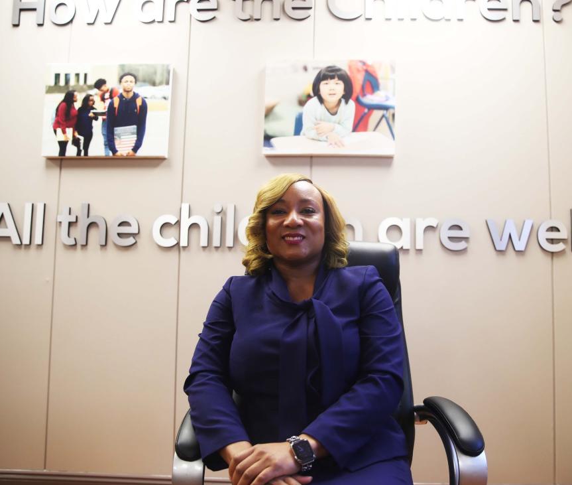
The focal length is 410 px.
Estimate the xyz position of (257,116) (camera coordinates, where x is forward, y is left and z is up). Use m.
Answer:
(2.33, 0.16, 0.72)

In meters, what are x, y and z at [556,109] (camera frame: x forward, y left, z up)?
(2.23, -1.50, 0.74)

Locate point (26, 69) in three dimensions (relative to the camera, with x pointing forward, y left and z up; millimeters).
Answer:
(2455, 1530, 1018)

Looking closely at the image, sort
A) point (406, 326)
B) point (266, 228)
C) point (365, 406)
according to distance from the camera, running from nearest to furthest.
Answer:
point (365, 406), point (266, 228), point (406, 326)

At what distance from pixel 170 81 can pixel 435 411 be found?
213 centimetres

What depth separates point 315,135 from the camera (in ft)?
7.38

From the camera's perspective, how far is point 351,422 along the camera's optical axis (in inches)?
44.8

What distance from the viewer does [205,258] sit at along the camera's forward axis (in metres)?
2.28

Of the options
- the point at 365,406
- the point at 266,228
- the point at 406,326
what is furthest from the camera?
the point at 406,326

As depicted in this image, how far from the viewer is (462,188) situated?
7.27 feet

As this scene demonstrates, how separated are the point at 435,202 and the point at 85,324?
206 cm

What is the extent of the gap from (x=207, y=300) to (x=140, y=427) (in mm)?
778

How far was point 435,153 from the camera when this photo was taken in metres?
2.24

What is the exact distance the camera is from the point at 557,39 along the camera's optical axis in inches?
89.0

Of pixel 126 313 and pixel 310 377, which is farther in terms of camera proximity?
pixel 126 313

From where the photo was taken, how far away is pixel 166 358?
7.37ft

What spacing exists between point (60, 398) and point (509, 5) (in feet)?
11.0

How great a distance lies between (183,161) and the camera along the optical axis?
233cm

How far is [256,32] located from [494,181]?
159 cm

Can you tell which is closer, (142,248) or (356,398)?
(356,398)

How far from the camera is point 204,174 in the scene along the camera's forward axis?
232cm

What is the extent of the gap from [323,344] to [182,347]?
1262mm

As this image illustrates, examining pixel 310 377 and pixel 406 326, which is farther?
pixel 406 326
